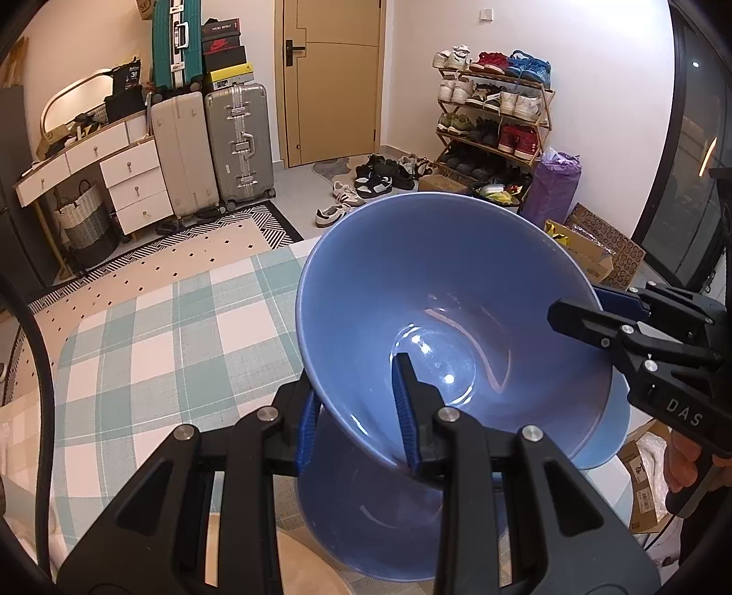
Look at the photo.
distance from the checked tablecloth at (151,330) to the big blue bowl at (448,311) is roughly 53.4 cm
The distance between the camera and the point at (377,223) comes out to 17.5 cm.
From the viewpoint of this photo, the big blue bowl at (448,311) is 20.8 cm away.
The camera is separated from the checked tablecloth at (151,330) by 43.4 cm.
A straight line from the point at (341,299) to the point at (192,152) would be 202.2 cm long.
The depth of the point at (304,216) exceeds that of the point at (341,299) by 174.7 cm.
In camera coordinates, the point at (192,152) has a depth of 152.7 cm.
